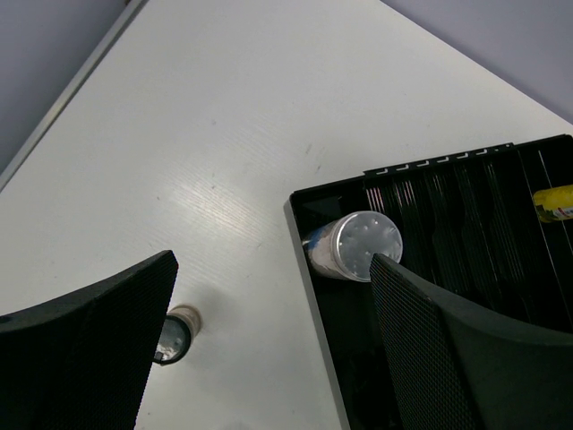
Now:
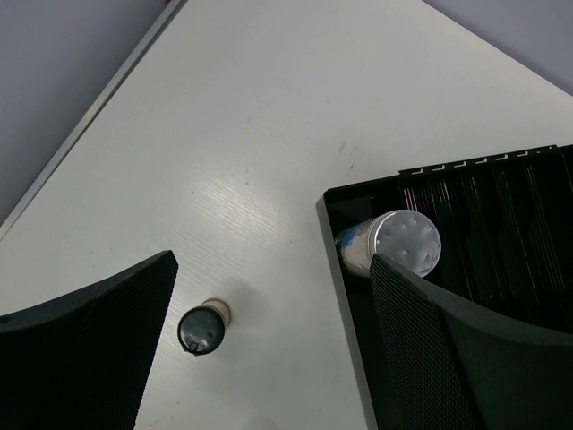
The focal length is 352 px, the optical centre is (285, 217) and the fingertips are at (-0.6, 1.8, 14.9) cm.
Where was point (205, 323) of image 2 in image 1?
[170, 332]
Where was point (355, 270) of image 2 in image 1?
[322, 271]
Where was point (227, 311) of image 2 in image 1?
[196, 317]
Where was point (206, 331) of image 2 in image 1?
[172, 340]
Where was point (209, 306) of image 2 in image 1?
[176, 314]
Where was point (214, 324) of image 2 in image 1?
[180, 333]
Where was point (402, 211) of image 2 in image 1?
[364, 213]
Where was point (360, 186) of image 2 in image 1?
[326, 187]
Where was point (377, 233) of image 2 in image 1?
[339, 235]
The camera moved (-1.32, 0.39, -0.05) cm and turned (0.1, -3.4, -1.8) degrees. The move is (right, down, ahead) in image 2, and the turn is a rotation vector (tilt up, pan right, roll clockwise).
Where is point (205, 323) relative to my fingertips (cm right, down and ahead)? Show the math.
Same point in image 1: (170, 332)
Lens distortion: small
Without the rotation = (170, 332) rotated by (-0.1, 3.4, 1.8) degrees = (189, 327)
Shift in x = 189 − 205 = -16 px
Pixels from centre = 189 − 285 = -96 px
Depth = (focal length × move right − pixels from centre × move ahead) / shift = (352 × (-1.32) − (-96) × (-0.05)) / (-16) = (-464.64 − 4.8) / (-16) = -469.44 / (-16) = 29.3 cm
Right of the camera = (x − centre x) × depth / focal length = (205 − 285) × 29.3 / 352 = -6.7 cm
Down from the camera = (y − centre y) × depth / focal length = (323 − 217) × 29.3 / 352 = 8.8 cm
Offset = (right, down, depth) − fingertips = (-6.7, 8.8, 29.3) − (-0.6, 1.8, 14.9) = (-6.1, 7.0, 14.4) cm
Is that point where the fingertips would close? no
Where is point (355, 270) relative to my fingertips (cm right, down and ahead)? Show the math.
Same point in image 1: (322, 271)
Lens distortion: small, but the shift is too small to rely on once the turn is undone
Depth ≈ 35.0 cm
Right of the camera = (x − centre x) × depth / focal length = (355 − 285) × 35.0 / 352 = 7.0 cm
Down from the camera = (y − centre y) × depth / focal length = (270 − 217) × 35.0 / 352 = 5.3 cm
Offset = (right, down, depth) − fingertips = (7.0, 5.3, 35.0) − (-0.6, 1.8, 14.9) = (7.6, 3.5, 20.1) cm
Is that point where the fingertips would close? no
